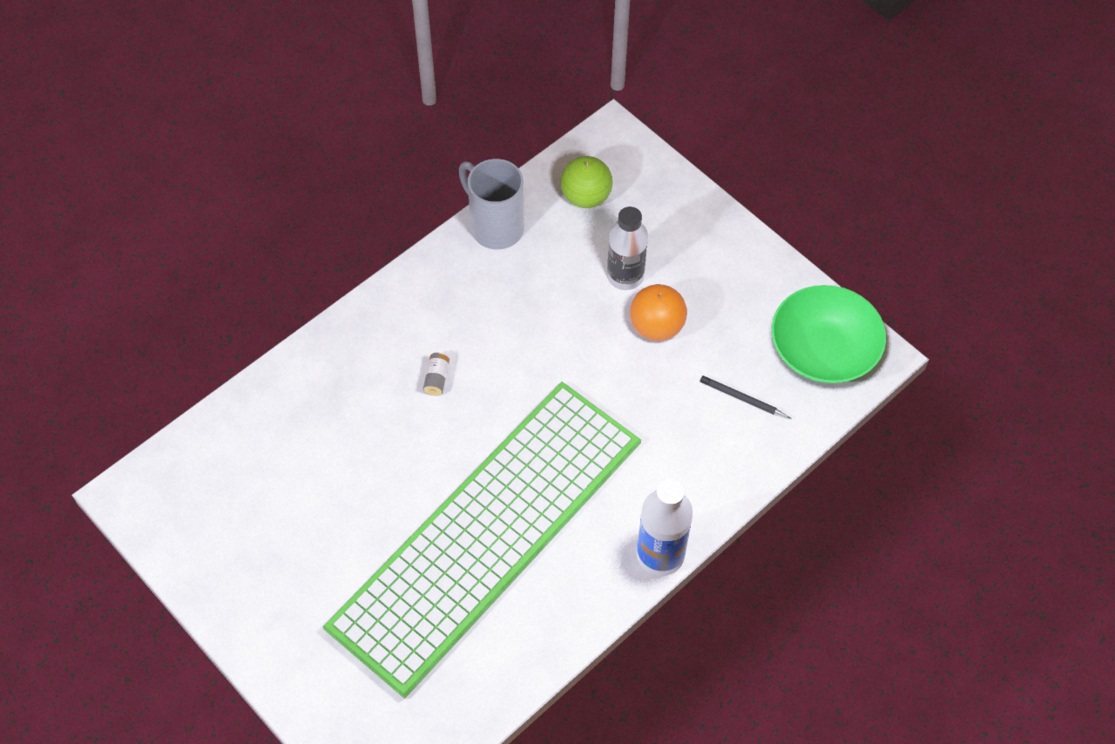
(1) How far is the pen at (742, 396) from where the picture was taken?
[A] 3.0 feet
[B] 6.6 feet
[C] 14.4 feet
Solution: [B] 6.6 feet
(2) Tell me which of point (1087, 301) and the keyboard at (481, 538) sits nearer to the lens.
[A] point (1087, 301)
[B] the keyboard at (481, 538)
Solution: [B] the keyboard at (481, 538)
(3) What's the distance to point (674, 7) from the camera position?
[A] 10.8 feet
[B] 5.8 feet
Solution: [A] 10.8 feet
(4) Depth to the mug at (499, 216), please.
[A] 6.7 feet
[B] 3.7 feet
[C] 2.0 feet
[D] 12.3 feet
Solution: [A] 6.7 feet
(5) Compute the depth difference, point (837, 268) minus point (494, 490).
[A] 4.9 feet
[B] 1.6 feet
[C] 2.3 feet
[D] 3.4 feet
Solution: [D] 3.4 feet
(6) Camera-to-battery at (435, 374) range?
[A] 6.5 feet
[B] 4.6 feet
[C] 3.3 feet
[D] 9.3 feet
Solution: [A] 6.5 feet
